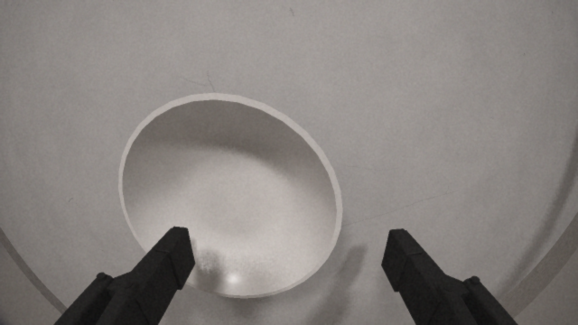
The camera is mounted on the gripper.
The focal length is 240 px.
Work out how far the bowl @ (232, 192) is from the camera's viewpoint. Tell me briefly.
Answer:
139mm or so.
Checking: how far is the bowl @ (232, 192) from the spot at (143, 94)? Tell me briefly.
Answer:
The distance is about 84mm.
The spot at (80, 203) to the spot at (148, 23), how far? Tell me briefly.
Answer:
They're about 162mm apart.
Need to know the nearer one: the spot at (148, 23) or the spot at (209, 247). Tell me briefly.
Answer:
The spot at (148, 23) is closest.
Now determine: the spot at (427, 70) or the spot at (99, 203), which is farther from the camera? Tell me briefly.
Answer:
Probably the spot at (99, 203).
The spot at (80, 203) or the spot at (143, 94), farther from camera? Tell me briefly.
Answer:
It would be the spot at (80, 203).
